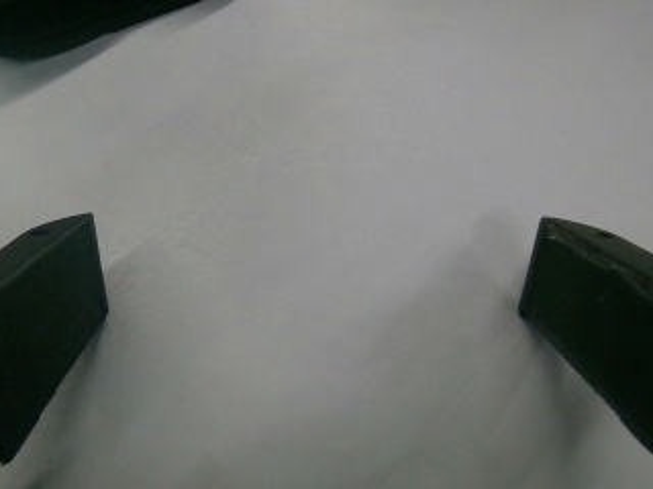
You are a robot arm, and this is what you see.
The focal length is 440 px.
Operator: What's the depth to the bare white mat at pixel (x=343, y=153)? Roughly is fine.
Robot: ~12 cm
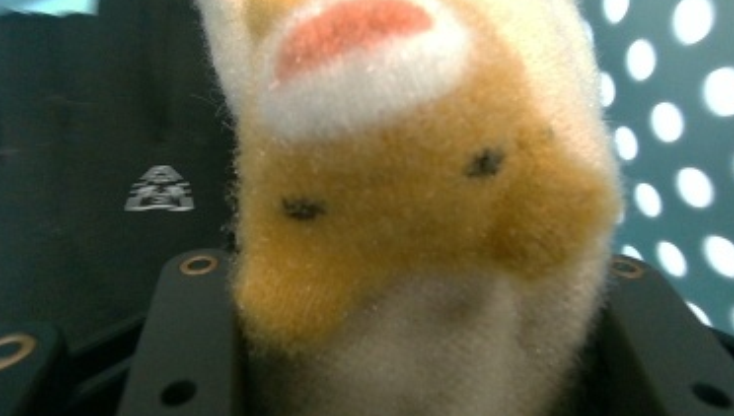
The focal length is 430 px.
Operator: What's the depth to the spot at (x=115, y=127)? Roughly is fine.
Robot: ~12 cm
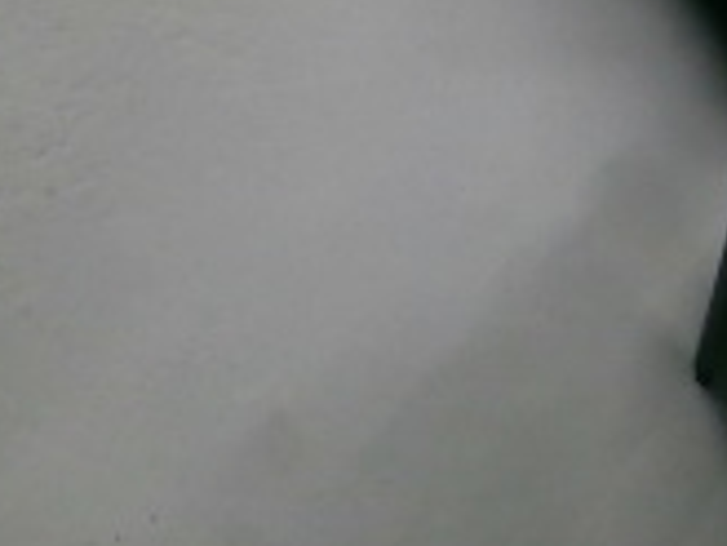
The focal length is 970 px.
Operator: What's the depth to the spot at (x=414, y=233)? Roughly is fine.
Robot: ~11 cm
